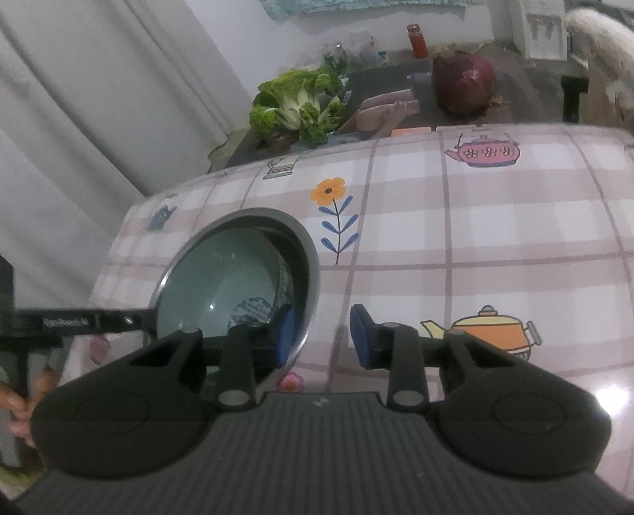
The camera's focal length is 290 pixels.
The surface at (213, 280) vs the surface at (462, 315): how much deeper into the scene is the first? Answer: About 5.5 centimetres.
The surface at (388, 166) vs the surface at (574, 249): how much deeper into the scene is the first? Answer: About 12.3 centimetres.
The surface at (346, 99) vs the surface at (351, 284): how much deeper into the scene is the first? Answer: About 27.8 centimetres.
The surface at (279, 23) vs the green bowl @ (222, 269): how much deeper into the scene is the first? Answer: About 129.0 centimetres.
